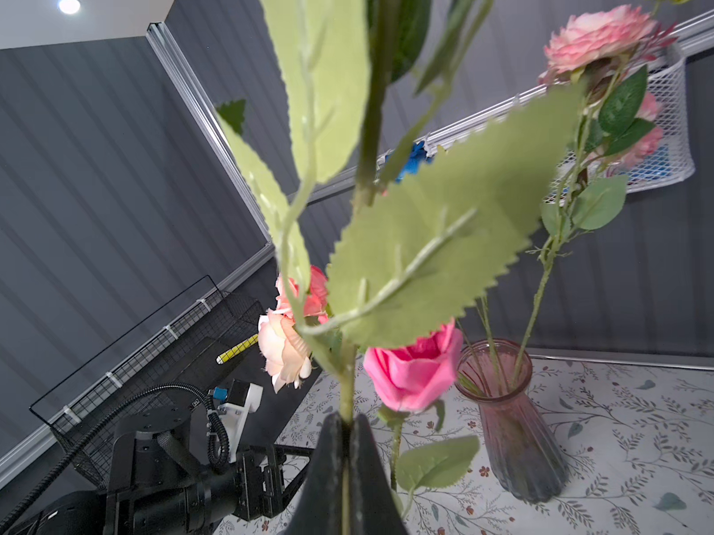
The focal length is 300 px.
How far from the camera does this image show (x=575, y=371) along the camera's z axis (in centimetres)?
57.2

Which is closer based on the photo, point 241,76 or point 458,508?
point 458,508

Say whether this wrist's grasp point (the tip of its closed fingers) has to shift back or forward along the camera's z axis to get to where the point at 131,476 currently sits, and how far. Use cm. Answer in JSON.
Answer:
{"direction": "forward", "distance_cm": 20.2}

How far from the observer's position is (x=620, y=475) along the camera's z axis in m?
0.43

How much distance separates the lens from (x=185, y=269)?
70.6 cm

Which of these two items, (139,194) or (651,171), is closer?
(651,171)

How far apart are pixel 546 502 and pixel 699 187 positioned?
45.0cm

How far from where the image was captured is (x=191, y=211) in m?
0.73

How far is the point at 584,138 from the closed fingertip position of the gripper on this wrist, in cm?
33.6

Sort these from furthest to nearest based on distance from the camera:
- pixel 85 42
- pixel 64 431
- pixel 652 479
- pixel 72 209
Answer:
1. pixel 85 42
2. pixel 72 209
3. pixel 64 431
4. pixel 652 479

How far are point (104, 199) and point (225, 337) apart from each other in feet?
1.22

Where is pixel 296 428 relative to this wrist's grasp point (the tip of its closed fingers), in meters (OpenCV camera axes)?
(-0.153, 0.339, 0.681)

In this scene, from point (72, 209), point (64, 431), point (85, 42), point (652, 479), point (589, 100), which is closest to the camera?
point (589, 100)

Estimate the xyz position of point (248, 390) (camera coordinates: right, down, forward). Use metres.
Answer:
(-0.151, 0.160, 0.416)

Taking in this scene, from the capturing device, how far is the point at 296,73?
67 millimetres

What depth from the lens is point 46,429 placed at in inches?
19.82

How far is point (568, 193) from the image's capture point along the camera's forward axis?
307 mm

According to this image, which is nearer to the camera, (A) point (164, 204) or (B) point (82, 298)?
(B) point (82, 298)

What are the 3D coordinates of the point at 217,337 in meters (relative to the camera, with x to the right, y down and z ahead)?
(-0.339, 0.159, 0.720)

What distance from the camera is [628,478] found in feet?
1.40

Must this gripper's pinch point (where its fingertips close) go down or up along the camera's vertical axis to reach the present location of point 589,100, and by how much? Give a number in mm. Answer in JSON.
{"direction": "up", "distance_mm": 193}

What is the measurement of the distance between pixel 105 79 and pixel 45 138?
179mm

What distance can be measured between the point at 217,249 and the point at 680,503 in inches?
35.70

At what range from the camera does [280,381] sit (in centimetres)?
31.9

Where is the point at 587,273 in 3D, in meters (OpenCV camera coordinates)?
(0.400, 0.009, 0.536)

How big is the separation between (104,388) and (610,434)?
34.23 inches

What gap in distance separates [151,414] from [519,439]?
1.485 feet
